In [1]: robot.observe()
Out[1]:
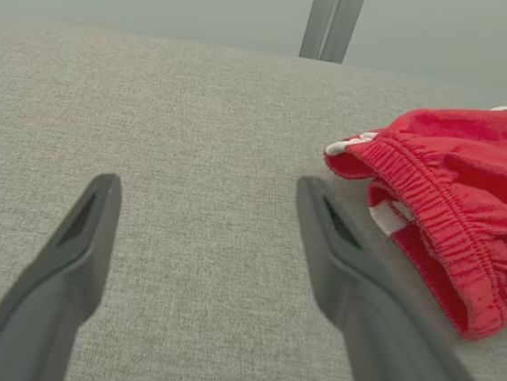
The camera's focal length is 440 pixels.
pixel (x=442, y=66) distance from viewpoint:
77.9 centimetres
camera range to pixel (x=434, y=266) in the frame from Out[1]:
23.4 centimetres
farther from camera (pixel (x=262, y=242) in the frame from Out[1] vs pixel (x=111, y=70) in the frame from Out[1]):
pixel (x=111, y=70) in the frame from Out[1]
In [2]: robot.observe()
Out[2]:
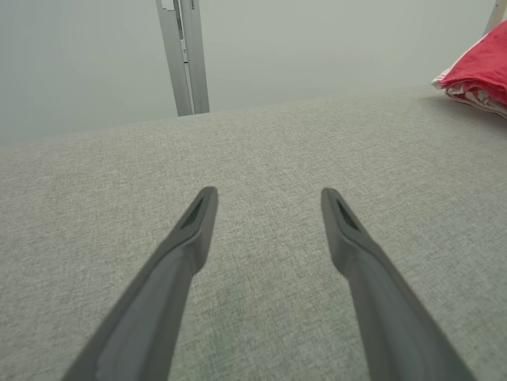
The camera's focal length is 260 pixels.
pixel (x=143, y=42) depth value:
50.8 centimetres
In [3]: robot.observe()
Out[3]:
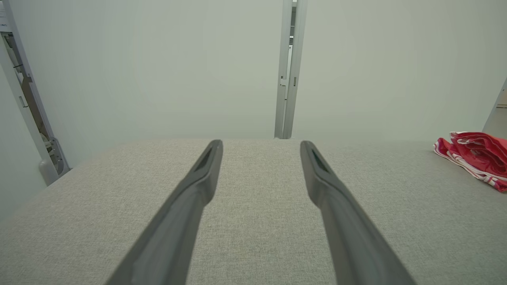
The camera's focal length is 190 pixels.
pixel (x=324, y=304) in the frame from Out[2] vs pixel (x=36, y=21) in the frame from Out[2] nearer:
pixel (x=324, y=304) in the frame from Out[2]
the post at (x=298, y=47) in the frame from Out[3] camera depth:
71.7 centimetres
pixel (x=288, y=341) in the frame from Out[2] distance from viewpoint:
11.2 centimetres
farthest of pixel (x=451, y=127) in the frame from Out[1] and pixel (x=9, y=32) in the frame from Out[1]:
pixel (x=9, y=32) in the frame from Out[1]
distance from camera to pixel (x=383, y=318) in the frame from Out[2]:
6.3 centimetres
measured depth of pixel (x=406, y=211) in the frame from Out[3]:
29.2 centimetres
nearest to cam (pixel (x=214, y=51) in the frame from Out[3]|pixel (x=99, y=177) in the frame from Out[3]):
pixel (x=99, y=177) in the frame from Out[3]
